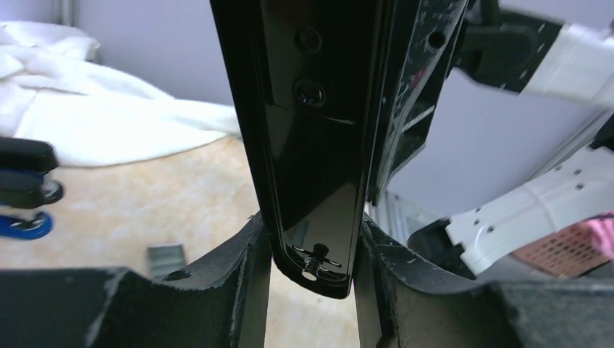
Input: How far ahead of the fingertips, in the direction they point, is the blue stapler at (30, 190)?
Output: Along where the gripper points, the separation between its tips and the blue stapler at (30, 190) is 9.9 centimeters.
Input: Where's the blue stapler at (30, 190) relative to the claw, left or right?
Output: The side of the gripper that the blue stapler at (30, 190) is on is the left.
